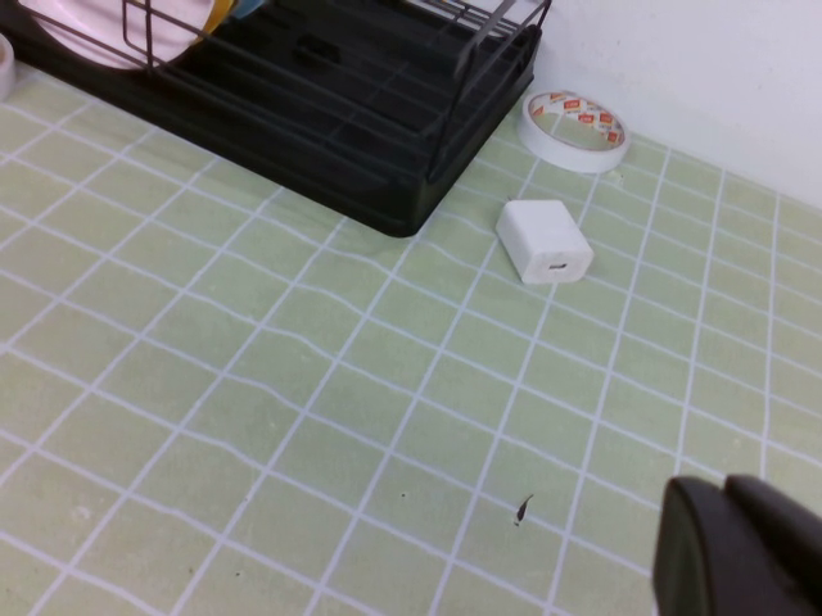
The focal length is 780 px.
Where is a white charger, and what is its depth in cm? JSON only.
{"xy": [546, 239], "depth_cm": 50.2}
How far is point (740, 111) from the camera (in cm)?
66.4
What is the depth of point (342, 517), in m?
0.365
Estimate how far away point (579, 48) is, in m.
0.684
